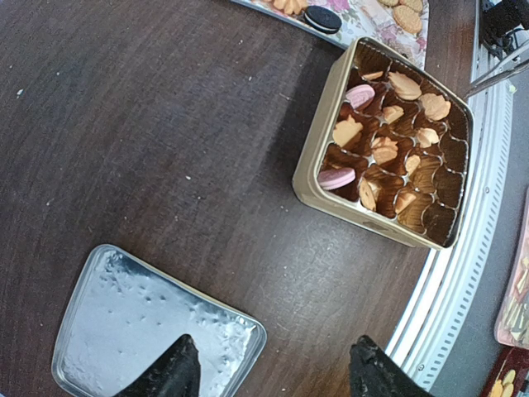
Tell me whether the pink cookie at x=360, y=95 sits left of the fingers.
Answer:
no
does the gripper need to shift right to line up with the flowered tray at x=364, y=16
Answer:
yes
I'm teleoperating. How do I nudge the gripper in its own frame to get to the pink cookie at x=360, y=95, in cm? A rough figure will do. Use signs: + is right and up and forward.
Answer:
(+8, +8, +21)
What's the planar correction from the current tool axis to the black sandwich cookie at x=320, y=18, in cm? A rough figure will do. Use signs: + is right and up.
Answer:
(+5, +17)
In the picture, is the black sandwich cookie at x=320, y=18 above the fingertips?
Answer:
yes
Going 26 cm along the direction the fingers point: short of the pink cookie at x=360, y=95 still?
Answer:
no
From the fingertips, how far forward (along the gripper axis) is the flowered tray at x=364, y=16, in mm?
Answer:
318
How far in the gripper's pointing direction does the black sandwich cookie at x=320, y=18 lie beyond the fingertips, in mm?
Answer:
260
